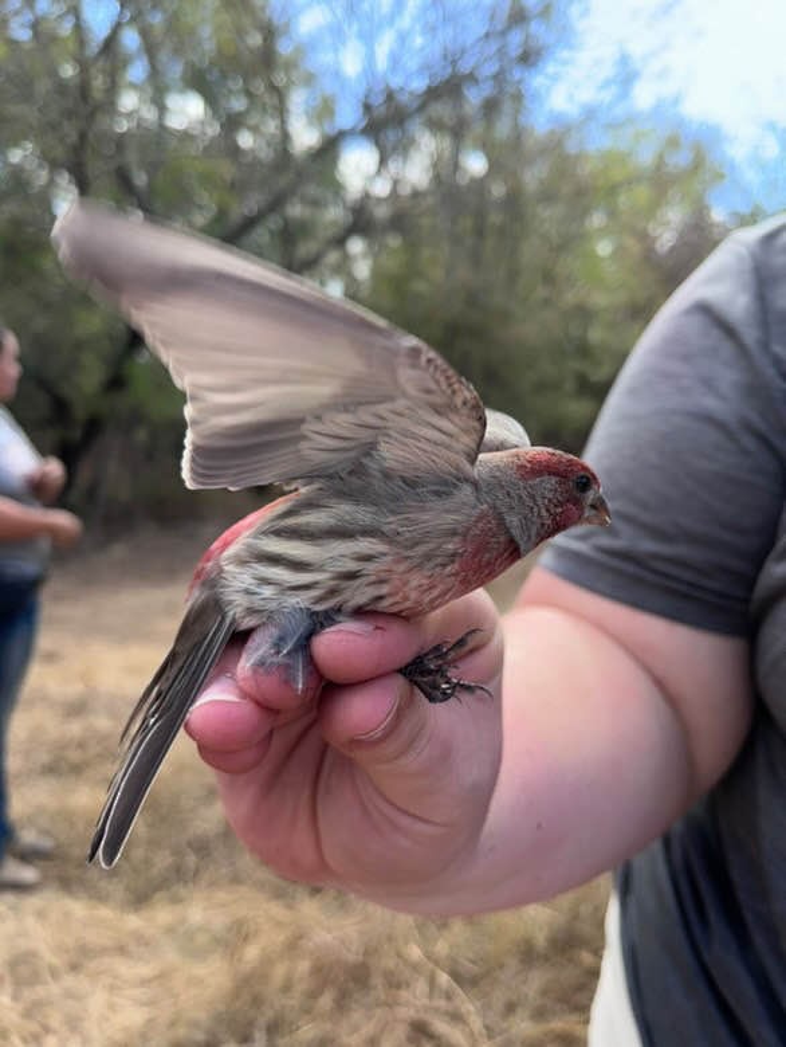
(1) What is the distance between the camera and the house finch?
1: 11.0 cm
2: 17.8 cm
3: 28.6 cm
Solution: 3: 28.6 cm
